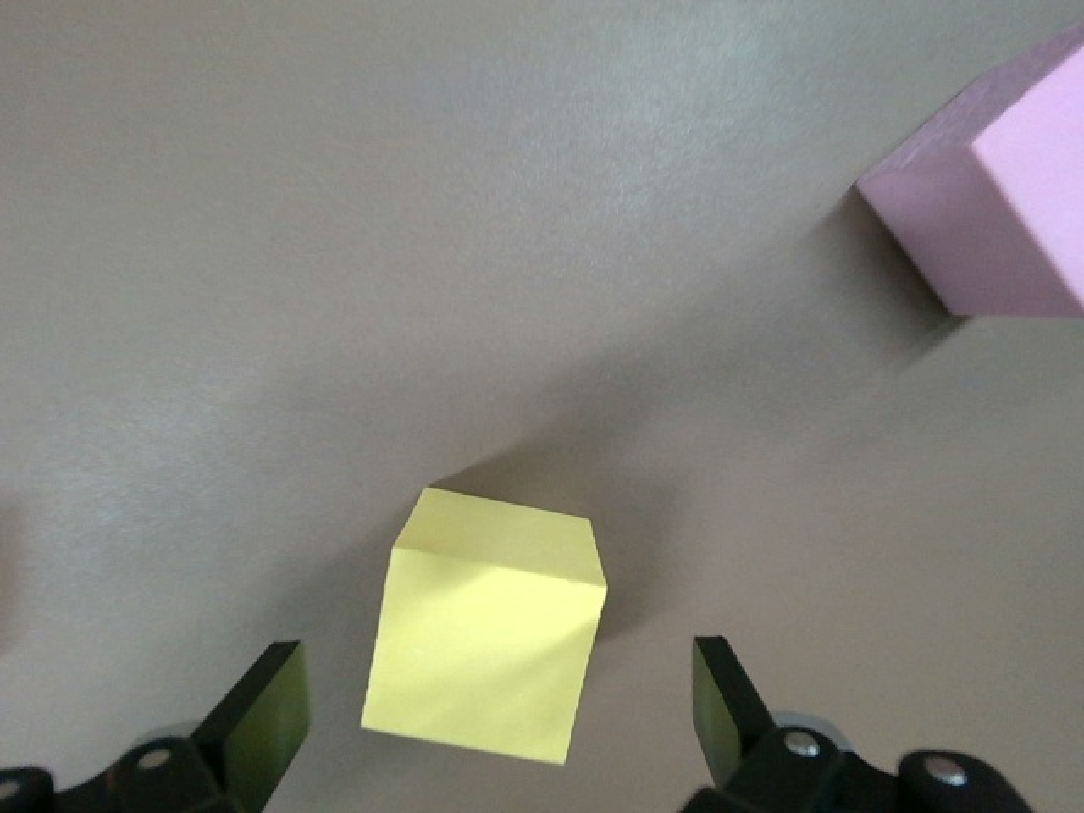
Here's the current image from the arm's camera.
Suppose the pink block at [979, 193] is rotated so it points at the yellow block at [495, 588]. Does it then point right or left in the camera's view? left
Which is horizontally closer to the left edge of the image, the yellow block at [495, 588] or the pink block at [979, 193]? the yellow block
